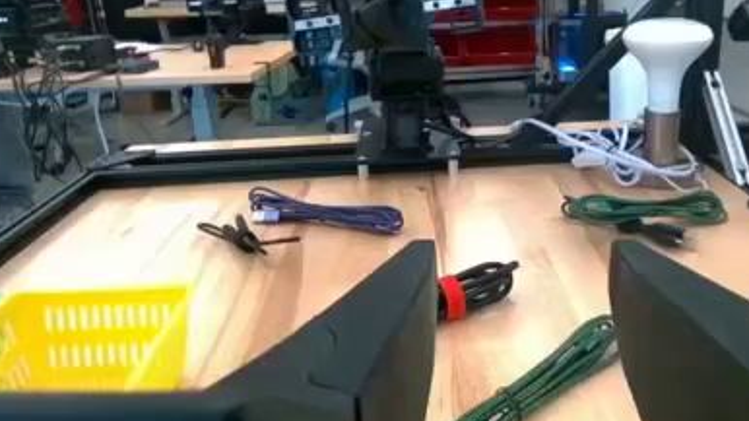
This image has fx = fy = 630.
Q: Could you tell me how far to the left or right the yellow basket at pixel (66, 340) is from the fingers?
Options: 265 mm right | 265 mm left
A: 265 mm left
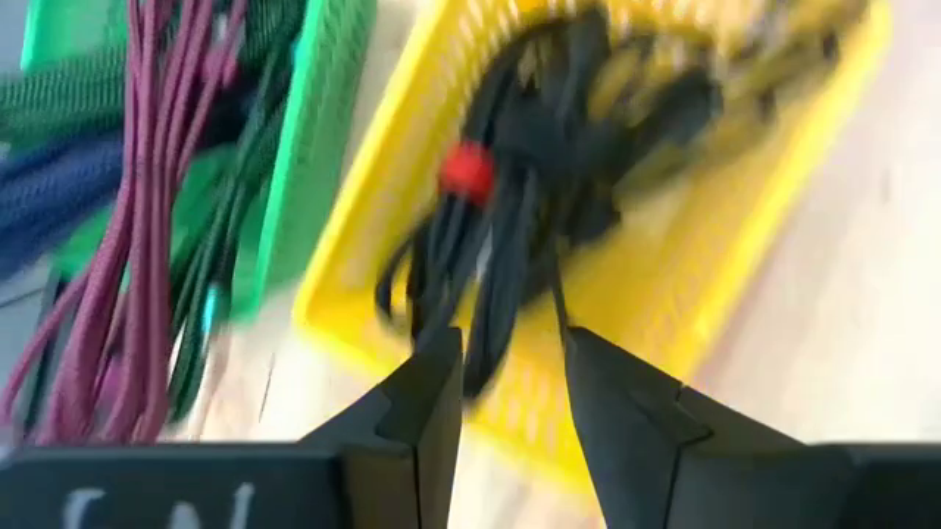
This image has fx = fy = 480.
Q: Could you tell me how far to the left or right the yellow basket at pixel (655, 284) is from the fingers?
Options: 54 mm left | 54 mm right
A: 54 mm right
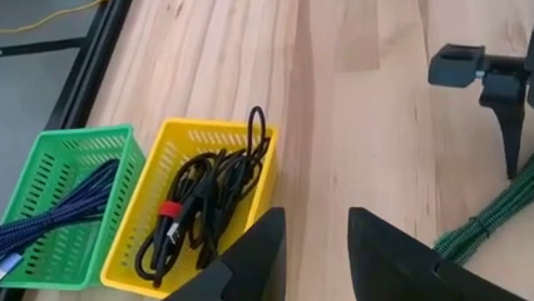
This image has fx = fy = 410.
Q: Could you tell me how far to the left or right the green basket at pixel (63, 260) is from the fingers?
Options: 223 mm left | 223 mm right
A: 223 mm left
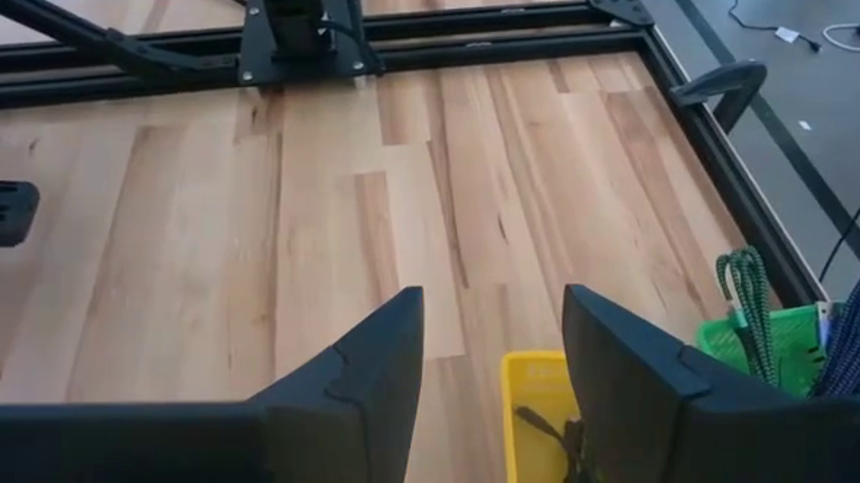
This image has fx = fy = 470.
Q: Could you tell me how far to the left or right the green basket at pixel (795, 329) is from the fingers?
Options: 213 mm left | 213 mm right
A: 213 mm right
